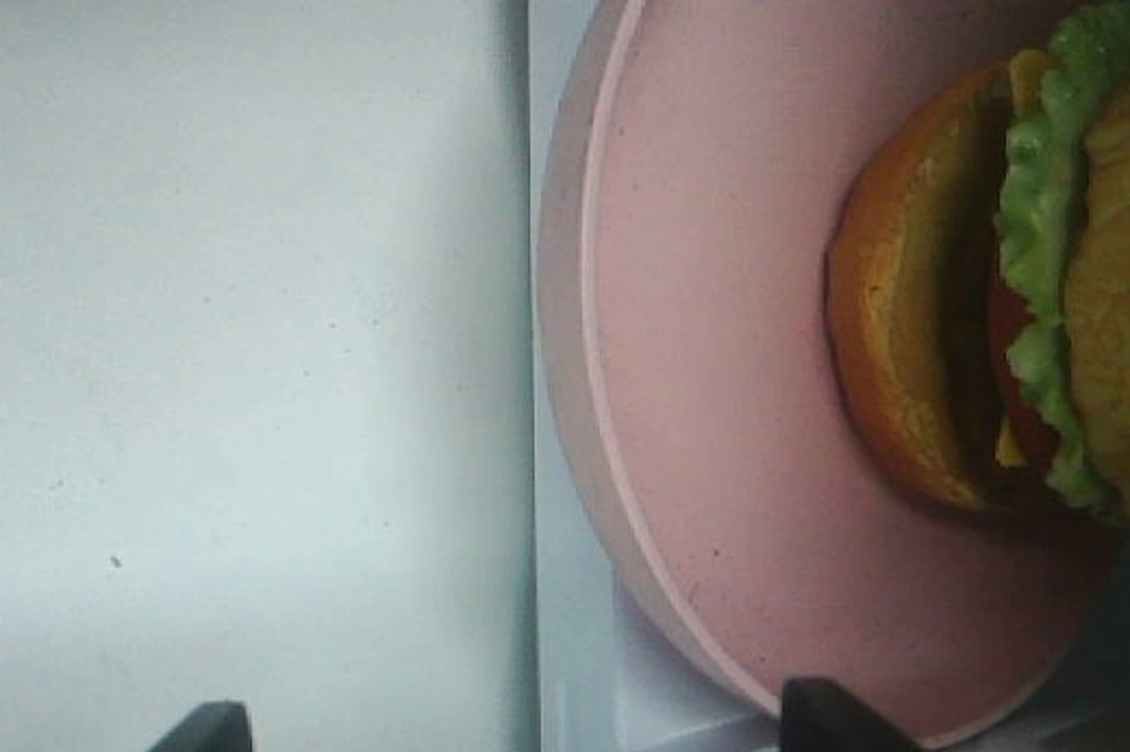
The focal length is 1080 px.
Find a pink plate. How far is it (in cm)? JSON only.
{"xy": [716, 129], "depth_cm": 23.8}
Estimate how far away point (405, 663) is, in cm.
25.7
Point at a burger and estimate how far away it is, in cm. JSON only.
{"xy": [1015, 270], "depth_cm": 22.6}
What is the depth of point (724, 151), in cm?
24.0
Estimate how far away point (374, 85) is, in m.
0.240
